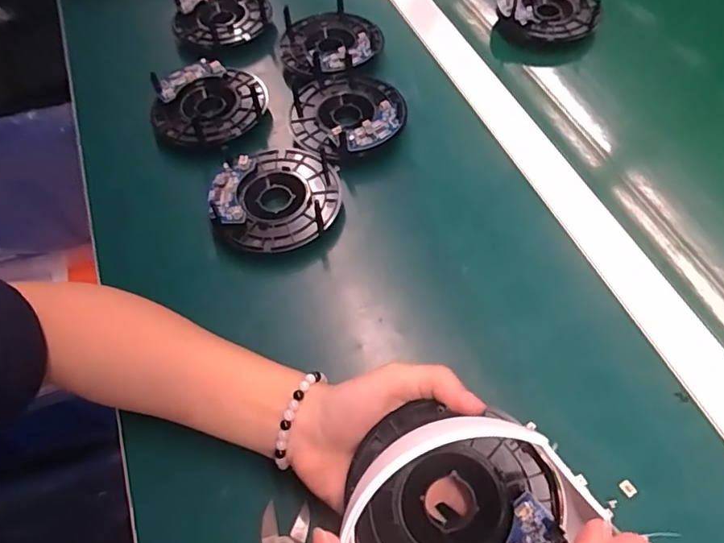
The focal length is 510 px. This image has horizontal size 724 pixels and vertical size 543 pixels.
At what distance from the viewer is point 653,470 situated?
0.303 m

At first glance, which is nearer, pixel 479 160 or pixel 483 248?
pixel 483 248

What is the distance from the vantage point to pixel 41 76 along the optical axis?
48.54 inches

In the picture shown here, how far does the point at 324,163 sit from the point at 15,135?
0.569m

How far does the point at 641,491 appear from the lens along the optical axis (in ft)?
0.973

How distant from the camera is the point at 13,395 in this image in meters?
0.299

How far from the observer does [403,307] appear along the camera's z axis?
1.217 feet

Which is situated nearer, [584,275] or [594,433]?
[594,433]

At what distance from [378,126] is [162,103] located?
0.200 m

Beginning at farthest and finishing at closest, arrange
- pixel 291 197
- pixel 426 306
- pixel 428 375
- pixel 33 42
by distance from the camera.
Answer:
pixel 33 42 → pixel 291 197 → pixel 426 306 → pixel 428 375

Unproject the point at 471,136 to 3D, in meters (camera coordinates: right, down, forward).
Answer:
(0.097, -0.120, 0.462)

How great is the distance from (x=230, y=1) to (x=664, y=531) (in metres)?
0.592

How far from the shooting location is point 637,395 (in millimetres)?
325

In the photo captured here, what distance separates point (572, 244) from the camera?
392 millimetres

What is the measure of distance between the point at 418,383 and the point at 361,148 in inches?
9.32

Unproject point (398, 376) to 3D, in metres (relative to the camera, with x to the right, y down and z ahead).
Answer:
(0.018, 0.053, 0.255)

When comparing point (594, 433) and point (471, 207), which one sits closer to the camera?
point (594, 433)

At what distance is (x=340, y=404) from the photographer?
26.4 centimetres

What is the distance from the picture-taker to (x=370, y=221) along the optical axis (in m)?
0.421

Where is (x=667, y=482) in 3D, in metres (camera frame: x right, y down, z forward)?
(0.179, 0.124, 0.300)

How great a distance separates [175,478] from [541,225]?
0.316 m

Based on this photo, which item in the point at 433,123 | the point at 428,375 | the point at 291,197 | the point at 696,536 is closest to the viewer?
the point at 428,375

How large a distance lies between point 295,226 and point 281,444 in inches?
6.81
